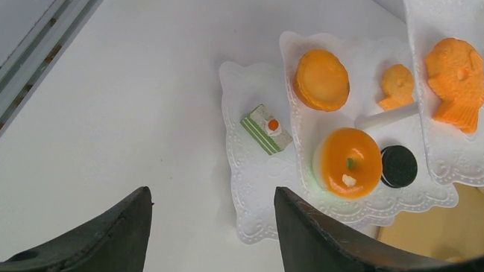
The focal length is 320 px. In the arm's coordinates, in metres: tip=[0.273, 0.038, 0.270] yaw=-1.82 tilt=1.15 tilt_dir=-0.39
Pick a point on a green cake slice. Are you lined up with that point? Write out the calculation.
Green cake slice: at (266, 130)
Where the gripper would land, going straight down: (156, 220)
Error right in the image ≈ 0.138 m
Error up in the image ≈ 0.117 m
Image right, in the arm's axes = (cos(yaw), sin(yaw)) = (cos(-1.82), sin(-1.82)) = (-0.247, -0.969)
Image up, in the arm's axes = (-sin(yaw), cos(yaw)) = (0.969, -0.247)
Move = error right × image right + error up × image up = 0.138 × (-0.247, -0.969) + 0.117 × (0.969, -0.247) = (0.079, -0.163) m
Goal = tip + move = (0.273, 0.038) + (0.079, -0.163) = (0.352, -0.125) m
Length of the move = √(0.079² + (-0.163)²) = 0.181 m
Lined up (within 0.02 m)? 0.181 ≥ 0.02, so no
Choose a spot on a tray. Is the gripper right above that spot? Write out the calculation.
Tray: at (367, 55)
Where the gripper would land, going straight down: (156, 220)
Error right in the image ≈ 0.213 m
Error up in the image ≈ 0.175 m
Image right, in the arm's axes = (cos(yaw), sin(yaw)) = (cos(-1.82), sin(-1.82)) = (-0.247, -0.969)
Image up, in the arm's axes = (-sin(yaw), cos(yaw)) = (0.969, -0.247)
Move = error right × image right + error up × image up = 0.213 × (-0.247, -0.969) + 0.175 × (0.969, -0.247) = (0.117, -0.250) m
Goal = tip + move = (0.273, 0.038) + (0.117, -0.250) = (0.390, -0.212) m
Length of the move = √(0.117² + (-0.250)²) = 0.276 m
Lined up (within 0.02 m)? 0.276 ≥ 0.02, so no
